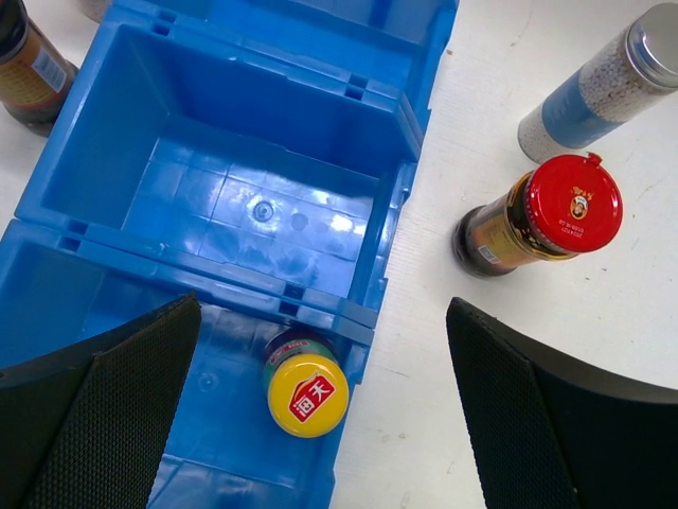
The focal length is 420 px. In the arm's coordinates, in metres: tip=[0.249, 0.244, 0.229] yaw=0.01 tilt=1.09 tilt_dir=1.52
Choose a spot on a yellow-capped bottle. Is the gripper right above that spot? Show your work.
Yellow-capped bottle: pixel (304, 381)
Spot straight below the gripper: (310, 321)
Gap right in the image ≈ -0.005 m
Gap up in the image ≈ -0.028 m
Image right, in the arm's axes = (cos(yaw), sin(yaw)) = (cos(0.01), sin(0.01)) = (1.000, 0.010)
Image up, in the arm's axes = (-sin(yaw), cos(yaw)) = (-0.010, 1.000)
Move = gap right * image right + gap up * image up = -0.005 * (1.000, 0.010) + (-0.028) * (-0.010, 1.000) = (-0.005, -0.028) m
New position = tip + move = (0.249, 0.244) + (-0.005, -0.028) = (0.244, 0.216) m
Distance to move = sqrt((-0.005)^2 + (-0.028)^2) = 0.028 m
Lined up (within 0.02 m)? 0.028 >= 0.02, so no
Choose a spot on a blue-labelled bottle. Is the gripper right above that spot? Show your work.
Blue-labelled bottle: pixel (631, 74)
Spot straight below the gripper: (310, 321)
Gap right in the image ≈ 0.224 m
Gap up in the image ≈ 0.175 m
Image right, in the arm's axes = (cos(yaw), sin(yaw)) = (cos(0.01), sin(0.01)) = (1.000, 0.010)
Image up, in the arm's axes = (-sin(yaw), cos(yaw)) = (-0.010, 1.000)
Move = gap right * image right + gap up * image up = 0.224 * (1.000, 0.010) + 0.175 * (-0.010, 1.000) = (0.222, 0.177) m
New position = tip + move = (0.249, 0.244) + (0.222, 0.177) = (0.471, 0.421) m
Distance to move = sqrt(0.222^2 + 0.177^2) = 0.284 m
Lined up (within 0.02 m)? 0.284 >= 0.02, so no
